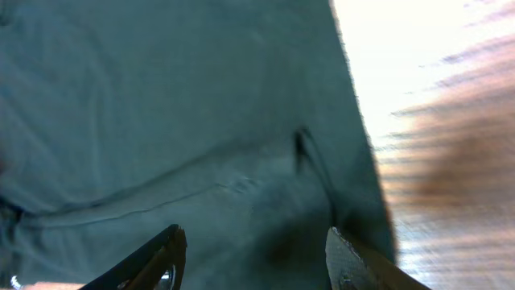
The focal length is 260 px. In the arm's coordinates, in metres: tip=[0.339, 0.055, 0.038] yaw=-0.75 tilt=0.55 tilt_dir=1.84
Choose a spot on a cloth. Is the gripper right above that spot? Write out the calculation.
Cloth: at (163, 92)
Going straight down, the gripper lands at: (297, 199)
Offset right in the image ≈ -0.096 m
Offset up in the image ≈ 0.056 m
Image right, in the arm's axes = (cos(yaw), sin(yaw)) = (cos(-0.75), sin(-0.75)) = (0.732, -0.682)
Image up, in the arm's axes = (-sin(yaw), cos(yaw)) = (0.682, 0.732)
Move = offset right · image right + offset up · image up = -0.096 · (0.732, -0.682) + 0.056 · (0.682, 0.732) = (-0.032, 0.106) m
Goal = tip + move = (0.339, 0.055) + (-0.032, 0.106) = (0.307, 0.161) m
Distance to move = √((-0.032)² + 0.106²) = 0.111 m
Lined up (within 0.02 m)? 0.111 ≥ 0.02, so no
